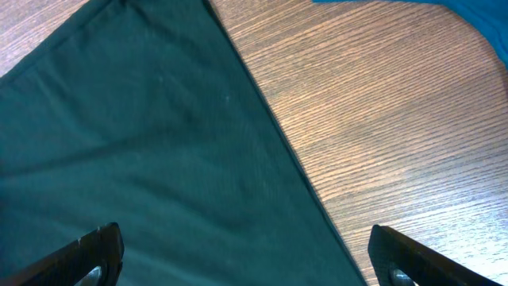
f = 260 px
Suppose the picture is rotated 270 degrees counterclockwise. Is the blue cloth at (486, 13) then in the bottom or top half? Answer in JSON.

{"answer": "bottom"}

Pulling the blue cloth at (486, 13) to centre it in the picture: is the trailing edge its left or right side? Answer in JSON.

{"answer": "right"}

